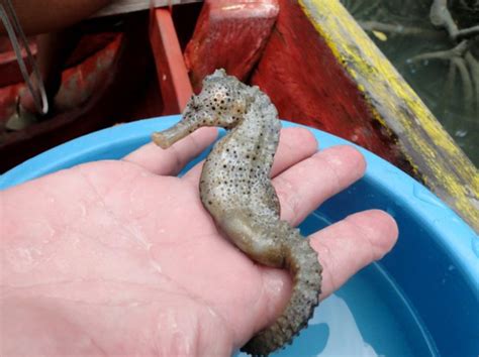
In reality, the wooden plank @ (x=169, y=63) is 31 mm wide.
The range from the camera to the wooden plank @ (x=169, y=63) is 876 mm.
